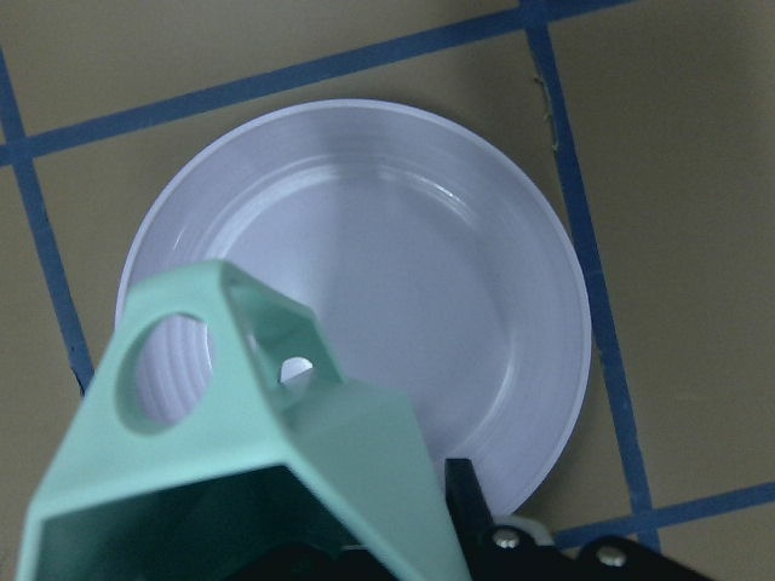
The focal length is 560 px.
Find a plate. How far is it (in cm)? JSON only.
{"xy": [378, 212], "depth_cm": 25.0}
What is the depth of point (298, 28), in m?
0.249
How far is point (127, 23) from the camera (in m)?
0.250
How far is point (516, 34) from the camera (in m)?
0.247
